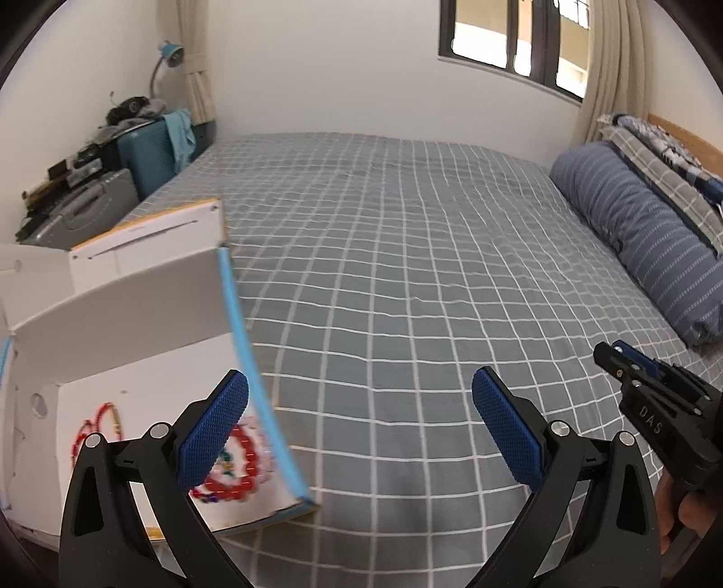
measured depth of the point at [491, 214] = 25.8in
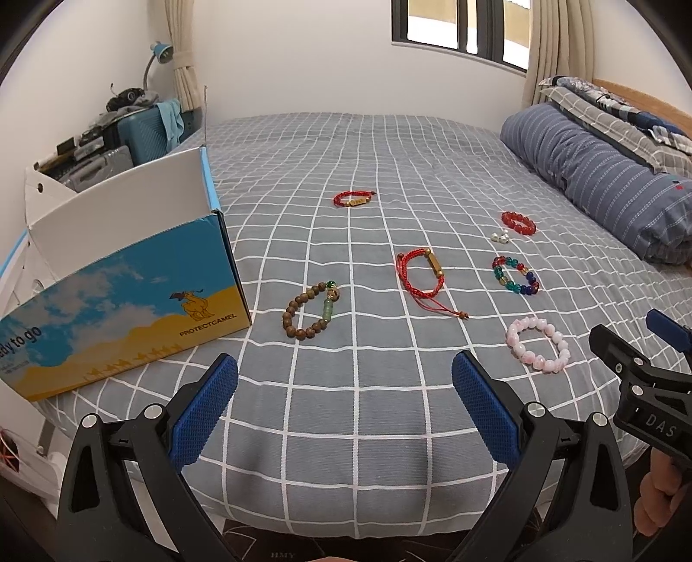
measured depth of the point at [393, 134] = 34.9in
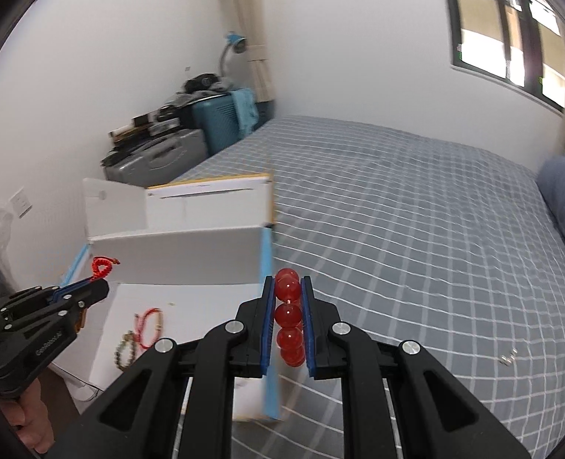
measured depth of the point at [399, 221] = 19.7in
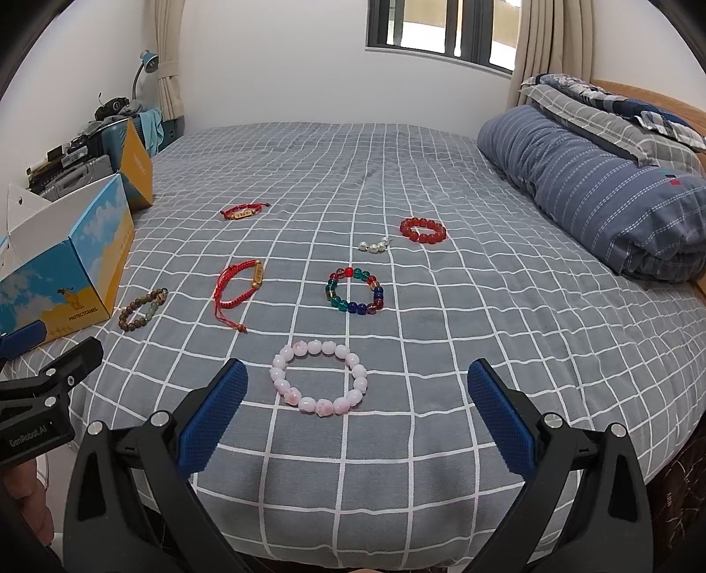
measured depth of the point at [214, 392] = 3.1in
